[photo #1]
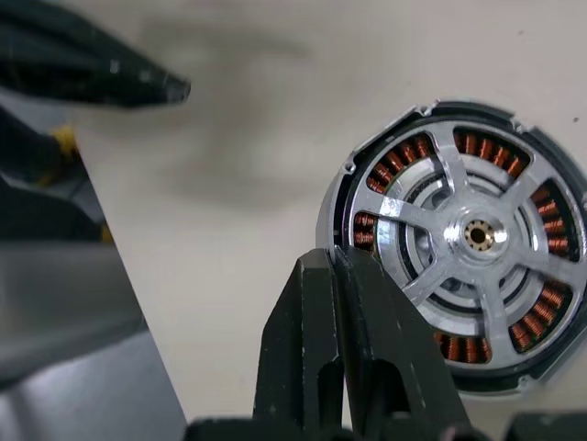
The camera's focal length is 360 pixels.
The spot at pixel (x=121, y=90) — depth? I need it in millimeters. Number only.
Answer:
113
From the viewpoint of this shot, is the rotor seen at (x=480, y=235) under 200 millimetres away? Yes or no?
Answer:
yes
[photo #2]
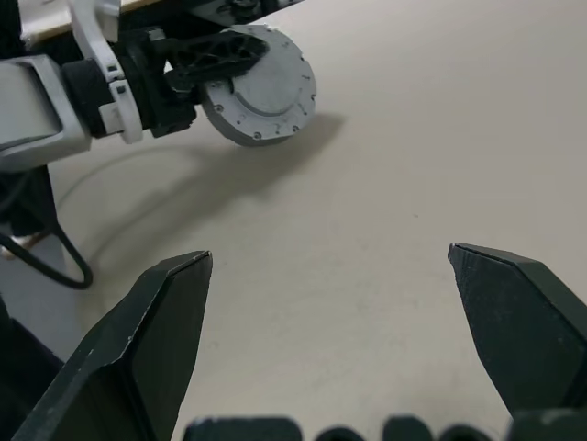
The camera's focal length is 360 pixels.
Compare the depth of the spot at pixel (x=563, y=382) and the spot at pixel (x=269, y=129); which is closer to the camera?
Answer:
spot at pixel (x=563, y=382)
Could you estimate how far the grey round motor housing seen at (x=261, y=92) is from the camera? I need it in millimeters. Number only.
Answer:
243
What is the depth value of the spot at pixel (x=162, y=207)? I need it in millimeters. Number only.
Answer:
277
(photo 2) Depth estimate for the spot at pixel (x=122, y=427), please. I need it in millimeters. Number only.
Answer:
60
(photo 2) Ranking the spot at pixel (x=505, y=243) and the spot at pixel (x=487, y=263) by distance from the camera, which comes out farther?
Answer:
spot at pixel (x=505, y=243)
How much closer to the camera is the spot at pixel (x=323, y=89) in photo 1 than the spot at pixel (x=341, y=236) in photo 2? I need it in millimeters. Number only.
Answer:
47
